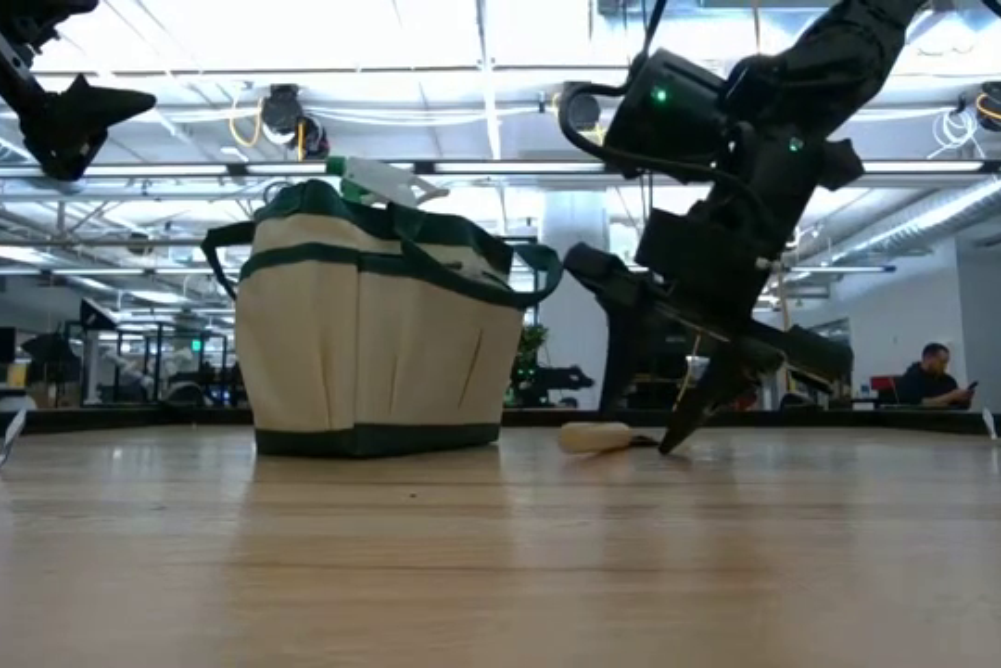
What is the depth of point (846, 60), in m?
0.34
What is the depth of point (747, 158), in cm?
36.1
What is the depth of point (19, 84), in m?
0.39
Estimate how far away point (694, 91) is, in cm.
36.2
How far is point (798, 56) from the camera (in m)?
0.34
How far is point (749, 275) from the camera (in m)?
0.30
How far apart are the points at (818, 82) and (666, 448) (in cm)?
22.7
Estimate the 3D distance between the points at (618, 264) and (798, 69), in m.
0.15
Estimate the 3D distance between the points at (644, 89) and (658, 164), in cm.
4.5
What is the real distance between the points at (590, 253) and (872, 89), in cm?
18.8
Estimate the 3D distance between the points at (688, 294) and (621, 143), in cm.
10.3
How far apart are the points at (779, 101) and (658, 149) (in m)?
0.09
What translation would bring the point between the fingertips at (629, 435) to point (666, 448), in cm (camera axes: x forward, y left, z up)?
-1.7, -1.9, -0.5
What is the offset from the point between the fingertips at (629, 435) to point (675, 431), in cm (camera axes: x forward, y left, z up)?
-2.0, -2.3, 0.5
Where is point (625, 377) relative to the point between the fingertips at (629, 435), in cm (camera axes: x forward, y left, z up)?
2.0, -0.1, 3.4
